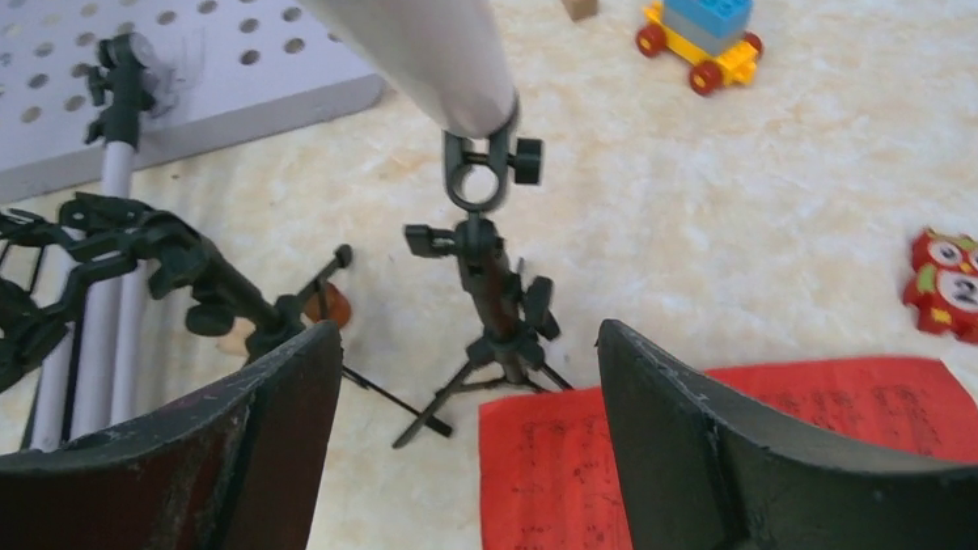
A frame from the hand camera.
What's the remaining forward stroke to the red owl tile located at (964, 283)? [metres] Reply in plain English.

That'd be 0.134 meters.

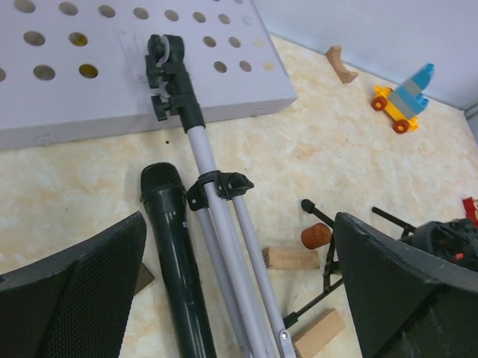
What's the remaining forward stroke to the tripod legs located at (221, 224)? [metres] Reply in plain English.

That'd be 0.081 meters.

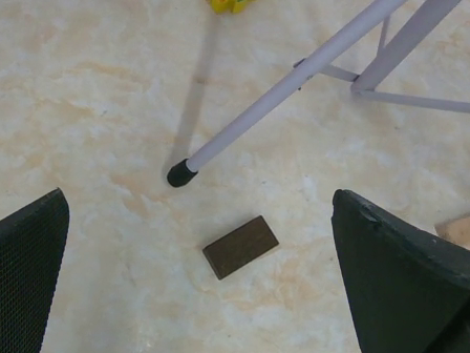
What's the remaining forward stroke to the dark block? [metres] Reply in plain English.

That'd be 0.101 meters.

